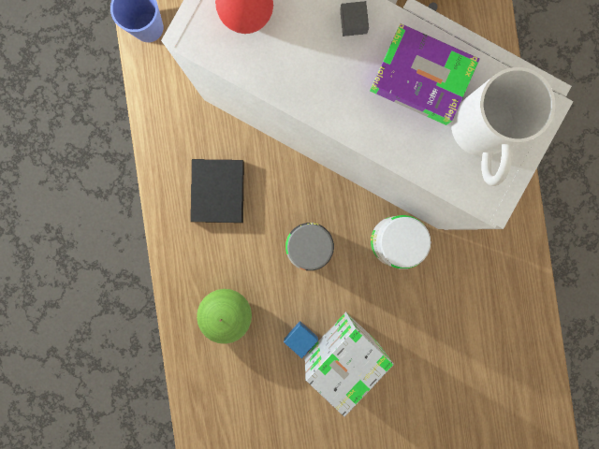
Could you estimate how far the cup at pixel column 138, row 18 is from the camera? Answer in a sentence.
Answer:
The camera is 948 mm from the cup at pixel column 138, row 18.
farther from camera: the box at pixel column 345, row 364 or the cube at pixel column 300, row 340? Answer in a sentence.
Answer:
That would be the cube.
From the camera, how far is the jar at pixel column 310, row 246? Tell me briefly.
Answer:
802 mm, roughly.
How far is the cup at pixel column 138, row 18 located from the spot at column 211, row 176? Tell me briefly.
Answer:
Estimated: 269 mm.
